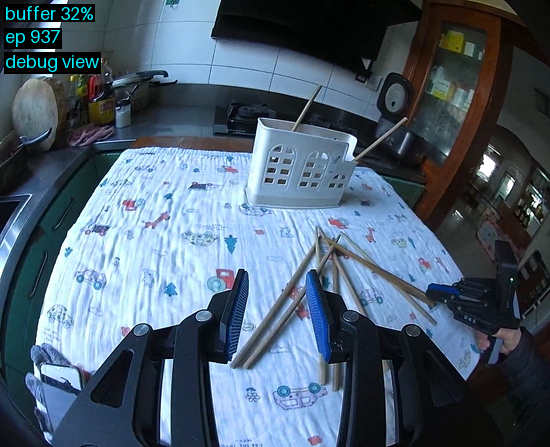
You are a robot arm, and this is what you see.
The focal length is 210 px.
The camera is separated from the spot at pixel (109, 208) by 0.279 metres.
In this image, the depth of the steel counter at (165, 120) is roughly 0.684 metres.
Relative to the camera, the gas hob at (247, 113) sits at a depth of 0.794 metres.
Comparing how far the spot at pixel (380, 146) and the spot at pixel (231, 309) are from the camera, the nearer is the spot at pixel (231, 309).
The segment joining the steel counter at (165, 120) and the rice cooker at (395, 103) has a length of 1.258 metres.
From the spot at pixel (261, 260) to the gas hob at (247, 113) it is 0.723 metres.
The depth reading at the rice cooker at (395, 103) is 1.007 metres.
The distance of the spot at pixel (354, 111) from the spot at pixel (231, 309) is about 1.423 metres.
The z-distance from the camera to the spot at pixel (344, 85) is 1.038 metres.
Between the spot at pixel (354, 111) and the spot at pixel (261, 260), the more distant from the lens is the spot at pixel (354, 111).
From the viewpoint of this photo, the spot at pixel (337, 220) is 0.396 metres away.
